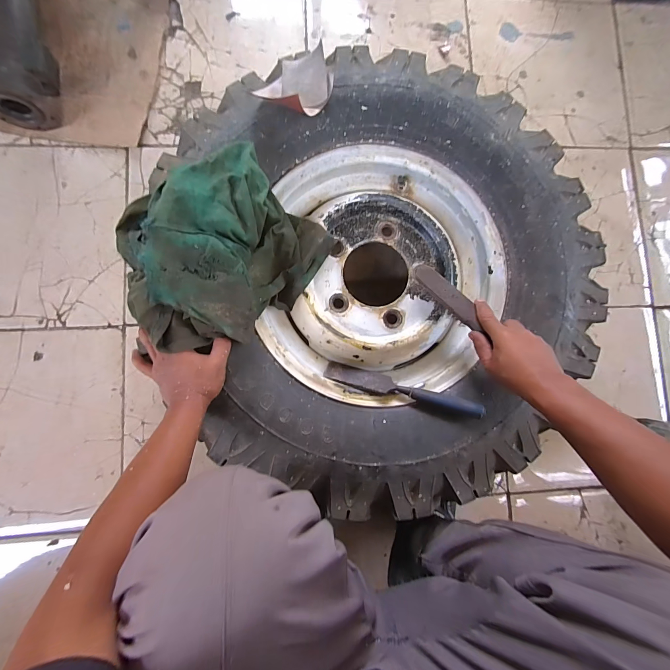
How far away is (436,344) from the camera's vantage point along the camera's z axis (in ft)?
1.85

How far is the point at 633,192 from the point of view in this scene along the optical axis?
2.562 feet

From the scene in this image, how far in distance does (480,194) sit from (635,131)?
0.62m

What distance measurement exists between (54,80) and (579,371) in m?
1.17

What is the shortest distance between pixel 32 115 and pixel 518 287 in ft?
3.24

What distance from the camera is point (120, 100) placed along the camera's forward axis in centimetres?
69.9

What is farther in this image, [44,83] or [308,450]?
[44,83]

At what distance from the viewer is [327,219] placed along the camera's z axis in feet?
1.75

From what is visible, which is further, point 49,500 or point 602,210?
point 602,210

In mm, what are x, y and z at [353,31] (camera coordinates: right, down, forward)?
(44, -723, 749)

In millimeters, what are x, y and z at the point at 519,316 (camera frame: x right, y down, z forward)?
(303, -30, 515)

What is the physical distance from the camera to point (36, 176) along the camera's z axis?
66.6 centimetres

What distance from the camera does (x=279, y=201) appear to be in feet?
1.73

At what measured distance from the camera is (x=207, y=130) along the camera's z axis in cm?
50.1

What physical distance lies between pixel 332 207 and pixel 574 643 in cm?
57.2

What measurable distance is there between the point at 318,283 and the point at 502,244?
32.2 centimetres

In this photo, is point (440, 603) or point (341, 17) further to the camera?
point (341, 17)

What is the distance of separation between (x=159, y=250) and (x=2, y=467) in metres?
0.60

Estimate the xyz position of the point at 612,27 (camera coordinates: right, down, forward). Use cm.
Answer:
(71.0, -78.7, 80.4)

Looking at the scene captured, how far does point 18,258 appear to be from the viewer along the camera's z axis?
25.50 inches

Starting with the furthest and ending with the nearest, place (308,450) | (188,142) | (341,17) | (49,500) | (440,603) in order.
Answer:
(341,17), (49,500), (188,142), (308,450), (440,603)

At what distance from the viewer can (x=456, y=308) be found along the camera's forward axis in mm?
482

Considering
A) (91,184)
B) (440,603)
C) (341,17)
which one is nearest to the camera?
(440,603)
